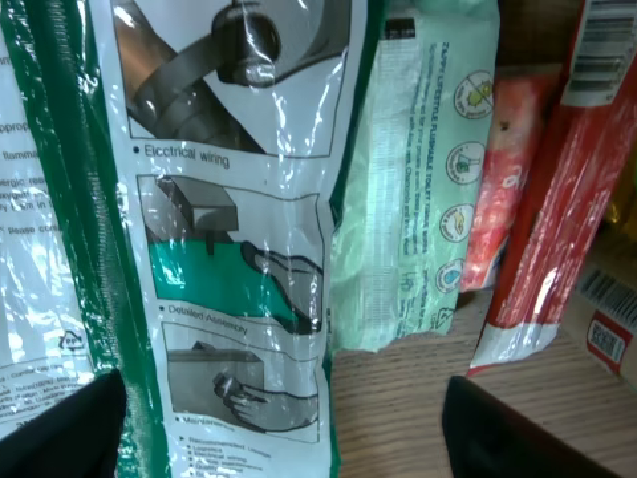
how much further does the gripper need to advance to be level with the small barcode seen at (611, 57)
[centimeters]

Estimated 4.7 centimeters.

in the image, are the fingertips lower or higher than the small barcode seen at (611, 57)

In the image, the fingertips appear lower than the small barcode seen at (611, 57).

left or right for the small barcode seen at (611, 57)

Looks like right.

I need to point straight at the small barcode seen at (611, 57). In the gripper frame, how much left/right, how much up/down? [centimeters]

Move 8.4 centimeters right and 6.8 centimeters up.

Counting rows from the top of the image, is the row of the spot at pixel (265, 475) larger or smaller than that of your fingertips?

The row number is larger for the spot at pixel (265, 475).

